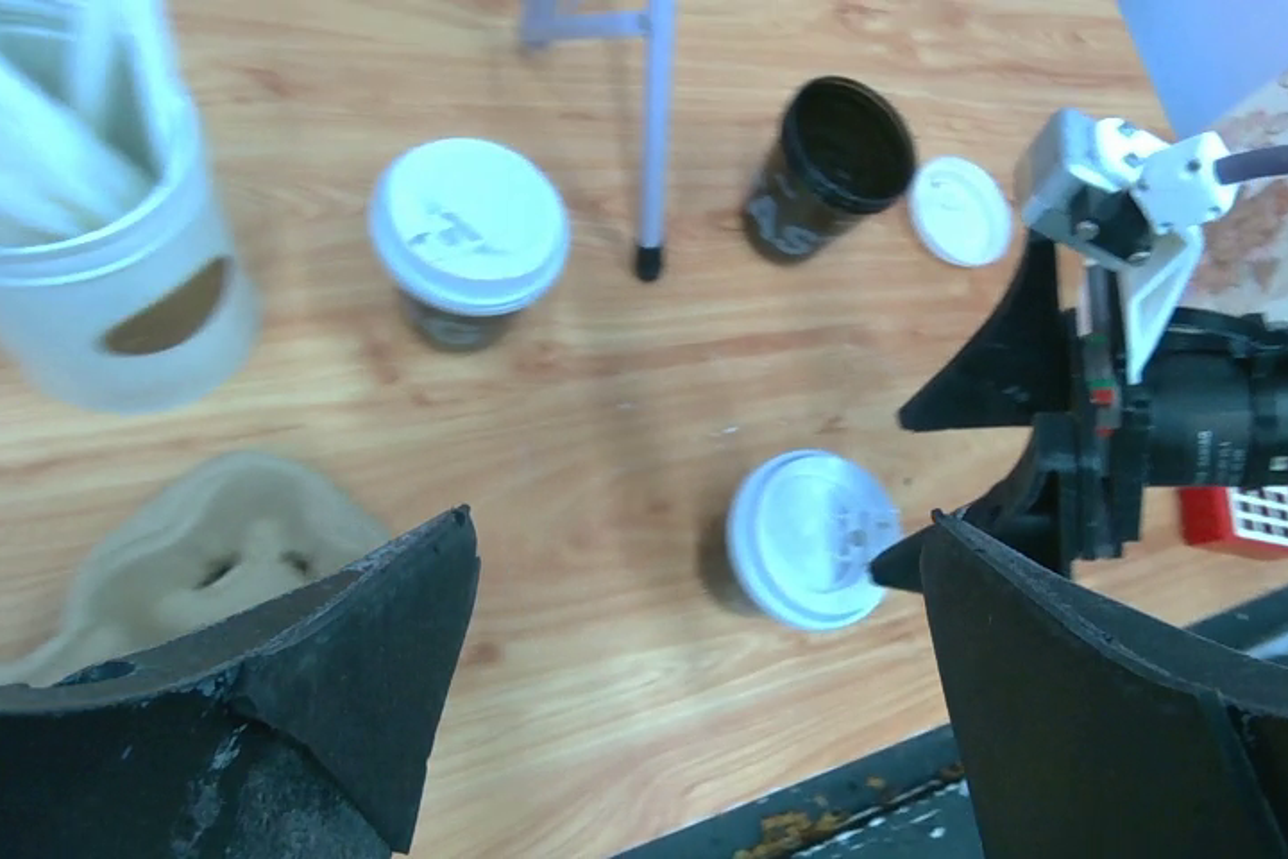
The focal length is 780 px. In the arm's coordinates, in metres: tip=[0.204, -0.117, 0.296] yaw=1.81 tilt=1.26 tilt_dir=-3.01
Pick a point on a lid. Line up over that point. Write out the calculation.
Lid: pixel (811, 523)
Spot straight below the gripper: (508, 645)
Error right in the image ≈ 0.127 m
Error up in the image ≈ 0.055 m
Image right, in the arm's axes = (cos(yaw), sin(yaw)) = (cos(1.81), sin(1.81)) = (-0.237, 0.972)
Image up, in the arm's axes = (-sin(yaw), cos(yaw)) = (-0.972, -0.237)
Move = error right × image right + error up × image up = 0.127 × (-0.237, 0.972) + 0.055 × (-0.972, -0.237) = (-0.084, 0.110) m
New position = tip + move = (0.204, -0.117) + (-0.084, 0.110) = (0.120, -0.007) m
Length of the move = √((-0.084)² + 0.110²) = 0.138 m
Lined up already (within 0.02 m)? 0.138 ≥ 0.02, so no
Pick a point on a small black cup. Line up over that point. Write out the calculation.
Small black cup: pixel (795, 210)
Spot straight below the gripper: (508, 645)
Error right in the image ≈ 0.138 m
Error up in the image ≈ 0.258 m
Image right, in the arm's axes = (cos(yaw), sin(yaw)) = (cos(1.81), sin(1.81)) = (-0.237, 0.972)
Image up, in the arm's axes = (-sin(yaw), cos(yaw)) = (-0.972, -0.237)
Move = error right × image right + error up × image up = 0.138 × (-0.237, 0.972) + 0.258 × (-0.972, -0.237) = (-0.283, 0.073) m
New position = tip + move = (0.204, -0.117) + (-0.283, 0.073) = (-0.079, -0.044) m
Length of the move = √((-0.283)² + 0.073²) = 0.292 m
Lined up already (within 0.02 m)? 0.292 ≥ 0.02, so no
